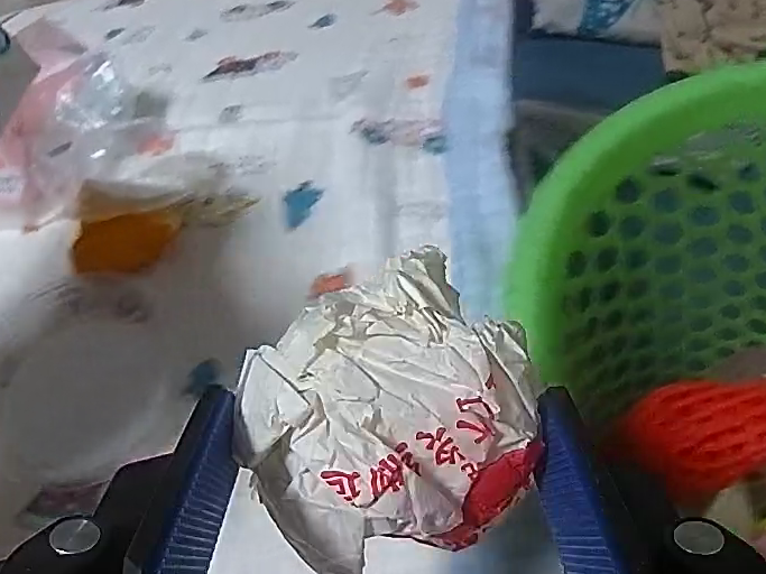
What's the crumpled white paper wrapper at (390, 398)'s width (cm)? about 5.1 centimeters
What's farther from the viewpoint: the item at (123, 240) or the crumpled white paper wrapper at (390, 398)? the item at (123, 240)
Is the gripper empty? No, it is holding something between its jaws.
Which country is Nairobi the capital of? Nairobi is the capital of Kenya.
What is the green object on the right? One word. Basket
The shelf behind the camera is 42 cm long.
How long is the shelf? 42 cm
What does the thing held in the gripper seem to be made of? It seems to be made of crumpled paper.
